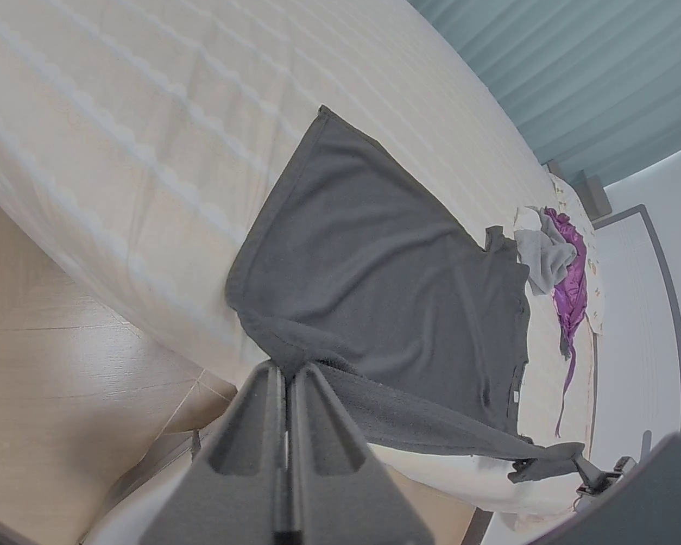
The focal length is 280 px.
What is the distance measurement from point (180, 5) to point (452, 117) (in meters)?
0.653

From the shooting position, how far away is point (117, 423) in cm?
44.0

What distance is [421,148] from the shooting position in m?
0.486

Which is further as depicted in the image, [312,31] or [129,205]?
[312,31]

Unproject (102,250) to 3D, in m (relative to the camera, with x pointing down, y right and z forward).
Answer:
(-0.011, -0.194, 0.181)

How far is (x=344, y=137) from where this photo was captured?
0.344 m

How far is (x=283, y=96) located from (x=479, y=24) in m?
1.519

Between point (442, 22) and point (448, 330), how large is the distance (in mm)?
1604

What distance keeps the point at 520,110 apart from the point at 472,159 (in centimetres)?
124.1

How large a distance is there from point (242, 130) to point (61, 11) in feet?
0.923

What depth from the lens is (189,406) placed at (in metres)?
0.545

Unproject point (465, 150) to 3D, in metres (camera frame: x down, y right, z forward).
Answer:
(-0.277, 0.308, 0.621)

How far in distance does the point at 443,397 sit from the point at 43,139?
51.9cm

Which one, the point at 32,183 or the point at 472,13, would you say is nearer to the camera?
the point at 32,183

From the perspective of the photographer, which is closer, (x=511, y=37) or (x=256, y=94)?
(x=256, y=94)

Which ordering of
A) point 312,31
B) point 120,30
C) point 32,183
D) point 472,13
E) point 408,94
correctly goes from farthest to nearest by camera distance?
point 472,13
point 408,94
point 312,31
point 120,30
point 32,183

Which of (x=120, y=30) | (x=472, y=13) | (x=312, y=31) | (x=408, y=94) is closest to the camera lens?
(x=120, y=30)

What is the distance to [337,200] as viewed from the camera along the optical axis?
318mm

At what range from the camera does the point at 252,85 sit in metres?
0.282

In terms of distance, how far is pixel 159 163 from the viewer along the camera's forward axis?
202mm

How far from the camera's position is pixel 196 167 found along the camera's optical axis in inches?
8.85

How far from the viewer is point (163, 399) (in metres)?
0.513

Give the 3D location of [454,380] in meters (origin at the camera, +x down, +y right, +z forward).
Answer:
(0.149, 0.158, 0.380)
